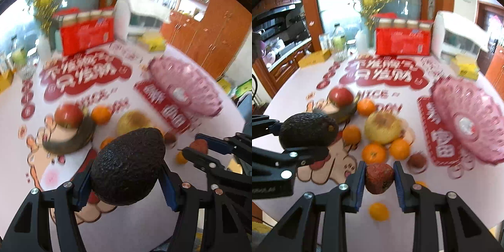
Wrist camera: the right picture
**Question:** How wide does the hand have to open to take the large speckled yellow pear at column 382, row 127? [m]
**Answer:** I'd say 0.072 m.

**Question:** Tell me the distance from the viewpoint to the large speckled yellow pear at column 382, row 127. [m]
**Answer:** It's roughly 0.204 m from the lens.

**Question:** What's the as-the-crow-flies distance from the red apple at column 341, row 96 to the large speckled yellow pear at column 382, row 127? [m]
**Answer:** approx 0.136 m

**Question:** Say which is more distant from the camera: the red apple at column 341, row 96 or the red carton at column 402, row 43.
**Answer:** The red carton, by depth.

